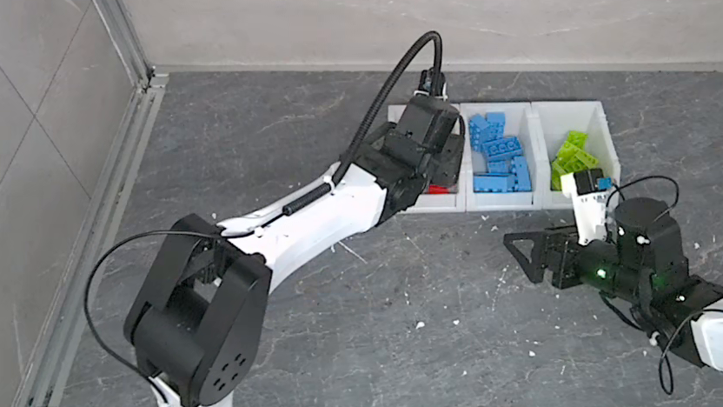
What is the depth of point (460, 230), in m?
1.011
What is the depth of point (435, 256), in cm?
98.3
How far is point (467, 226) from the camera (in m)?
1.017
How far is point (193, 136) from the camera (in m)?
1.137
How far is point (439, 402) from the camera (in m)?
0.844
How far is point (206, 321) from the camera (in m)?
0.487
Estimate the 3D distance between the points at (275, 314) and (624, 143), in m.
0.657
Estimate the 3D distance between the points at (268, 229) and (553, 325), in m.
0.533
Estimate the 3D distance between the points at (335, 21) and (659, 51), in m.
0.638
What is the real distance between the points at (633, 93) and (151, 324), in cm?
96.5
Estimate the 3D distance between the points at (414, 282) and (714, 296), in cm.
43.7
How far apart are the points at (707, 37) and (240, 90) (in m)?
0.903
